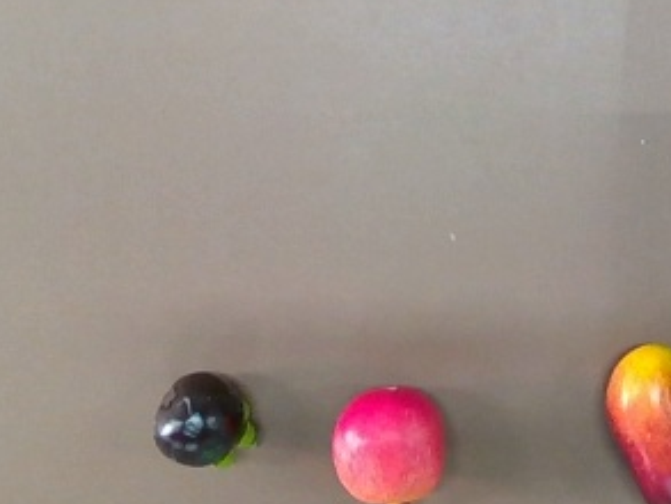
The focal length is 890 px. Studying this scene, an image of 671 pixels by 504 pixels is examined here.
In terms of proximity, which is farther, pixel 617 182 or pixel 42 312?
pixel 42 312

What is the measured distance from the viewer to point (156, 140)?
0.634 metres

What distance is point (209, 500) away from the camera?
0.674 metres

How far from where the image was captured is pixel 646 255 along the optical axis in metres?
0.599

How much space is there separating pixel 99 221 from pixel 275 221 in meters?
0.127

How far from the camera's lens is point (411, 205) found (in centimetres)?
61.5

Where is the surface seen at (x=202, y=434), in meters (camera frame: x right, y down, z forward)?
(-0.084, 0.116, 0.589)

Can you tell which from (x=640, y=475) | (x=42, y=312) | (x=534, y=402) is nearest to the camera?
(x=640, y=475)

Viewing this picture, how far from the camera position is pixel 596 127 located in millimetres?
588

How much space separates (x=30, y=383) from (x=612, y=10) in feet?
1.616

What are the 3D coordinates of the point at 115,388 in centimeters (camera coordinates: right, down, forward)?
(-15.8, 9.8, 67.0)

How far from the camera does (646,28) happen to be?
1.878 ft

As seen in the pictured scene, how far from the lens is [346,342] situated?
2.095 feet

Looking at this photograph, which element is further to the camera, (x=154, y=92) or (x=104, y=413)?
(x=104, y=413)

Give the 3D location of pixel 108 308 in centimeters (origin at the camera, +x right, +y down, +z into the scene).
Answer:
(-16.1, 3.9, 66.0)

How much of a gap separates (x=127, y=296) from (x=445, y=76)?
27.5cm

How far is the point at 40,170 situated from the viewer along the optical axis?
650 mm

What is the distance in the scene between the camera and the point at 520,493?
639 mm

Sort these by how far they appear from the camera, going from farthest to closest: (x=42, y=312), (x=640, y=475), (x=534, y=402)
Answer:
(x=42, y=312) > (x=534, y=402) > (x=640, y=475)

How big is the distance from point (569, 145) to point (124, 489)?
40.9cm

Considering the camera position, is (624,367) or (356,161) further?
(356,161)

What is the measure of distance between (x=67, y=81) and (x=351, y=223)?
0.222 metres

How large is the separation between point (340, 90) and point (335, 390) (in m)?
0.213
